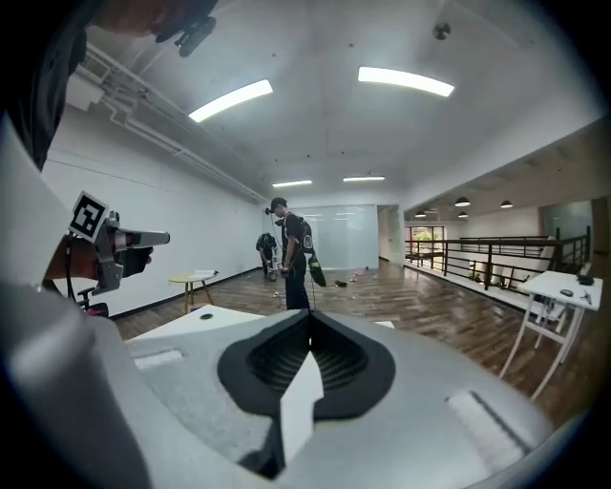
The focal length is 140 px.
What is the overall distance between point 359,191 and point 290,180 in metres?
2.319

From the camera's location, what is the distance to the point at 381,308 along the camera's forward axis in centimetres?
189.2

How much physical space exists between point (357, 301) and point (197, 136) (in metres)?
4.310

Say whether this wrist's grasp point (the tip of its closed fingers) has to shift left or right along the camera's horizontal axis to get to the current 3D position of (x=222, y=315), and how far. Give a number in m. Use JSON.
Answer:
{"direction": "left", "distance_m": 0.370}

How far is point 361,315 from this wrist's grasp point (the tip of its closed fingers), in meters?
1.979

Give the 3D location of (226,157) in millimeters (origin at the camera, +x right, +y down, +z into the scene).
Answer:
(-2078, -2178, 2973)

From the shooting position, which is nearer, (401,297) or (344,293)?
(401,297)

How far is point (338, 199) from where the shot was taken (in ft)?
14.974

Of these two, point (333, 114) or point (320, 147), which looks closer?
point (333, 114)

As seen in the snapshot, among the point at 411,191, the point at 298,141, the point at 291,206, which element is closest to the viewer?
the point at 298,141

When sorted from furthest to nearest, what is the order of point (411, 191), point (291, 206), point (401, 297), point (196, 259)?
point (291, 206) > point (411, 191) > point (196, 259) > point (401, 297)

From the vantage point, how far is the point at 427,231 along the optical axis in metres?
4.168

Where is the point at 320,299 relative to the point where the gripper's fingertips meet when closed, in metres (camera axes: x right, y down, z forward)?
(0.166, 0.870, 2.282)

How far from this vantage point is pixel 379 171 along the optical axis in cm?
424.0

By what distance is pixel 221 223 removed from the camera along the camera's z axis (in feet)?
10.614

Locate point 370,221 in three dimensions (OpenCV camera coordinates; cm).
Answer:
(190.9, -77.2, 441.2)

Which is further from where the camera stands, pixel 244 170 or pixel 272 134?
pixel 244 170

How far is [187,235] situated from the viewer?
2327 millimetres

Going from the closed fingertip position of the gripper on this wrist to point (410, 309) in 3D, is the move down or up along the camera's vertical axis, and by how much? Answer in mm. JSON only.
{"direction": "down", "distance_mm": 846}

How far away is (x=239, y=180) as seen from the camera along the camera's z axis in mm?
3583

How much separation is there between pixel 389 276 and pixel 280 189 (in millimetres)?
4396

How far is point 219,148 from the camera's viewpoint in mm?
2631

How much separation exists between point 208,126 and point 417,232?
636.4cm

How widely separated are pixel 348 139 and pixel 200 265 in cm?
439.2

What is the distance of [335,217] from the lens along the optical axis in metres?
4.588

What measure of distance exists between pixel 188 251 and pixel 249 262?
6.876 ft

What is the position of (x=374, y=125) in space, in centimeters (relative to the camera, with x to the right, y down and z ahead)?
(134.5, -253.1, 241.3)
